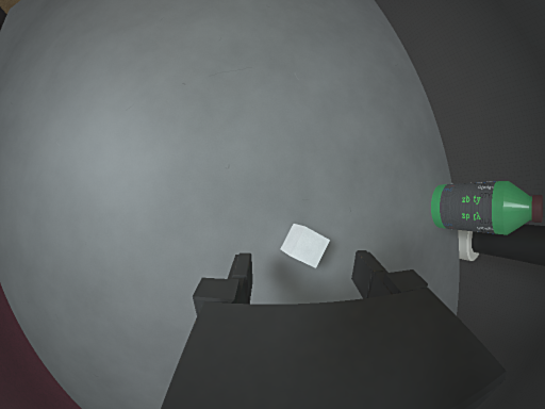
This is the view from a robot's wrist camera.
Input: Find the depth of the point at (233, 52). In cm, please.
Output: Approx. 17.5 cm.
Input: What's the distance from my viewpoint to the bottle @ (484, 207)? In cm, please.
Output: Approx. 16.6 cm.
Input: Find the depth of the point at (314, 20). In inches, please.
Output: Approx. 7.8 in.
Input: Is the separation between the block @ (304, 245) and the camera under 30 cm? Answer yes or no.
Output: Yes.
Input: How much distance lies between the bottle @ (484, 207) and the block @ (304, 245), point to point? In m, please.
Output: Approx. 0.216 m.
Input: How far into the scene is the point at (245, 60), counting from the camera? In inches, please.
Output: Approx. 7.0 in.
